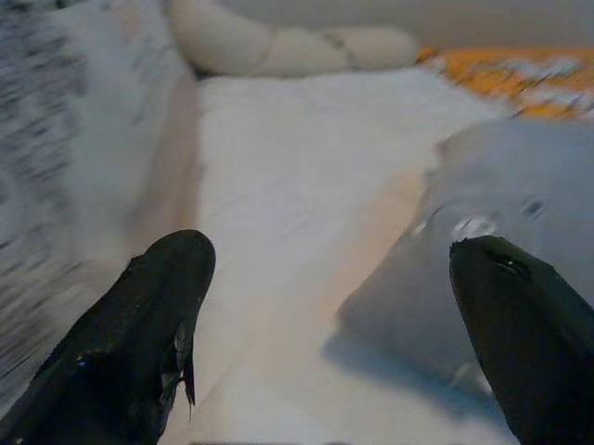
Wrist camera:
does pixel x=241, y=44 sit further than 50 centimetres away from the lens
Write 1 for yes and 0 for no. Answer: 1
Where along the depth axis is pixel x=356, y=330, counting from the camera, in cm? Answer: 28.5
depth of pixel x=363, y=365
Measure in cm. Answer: 32.0
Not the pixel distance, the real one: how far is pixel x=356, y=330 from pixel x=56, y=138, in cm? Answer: 24.7
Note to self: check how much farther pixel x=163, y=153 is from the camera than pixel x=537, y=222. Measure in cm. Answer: 25.4
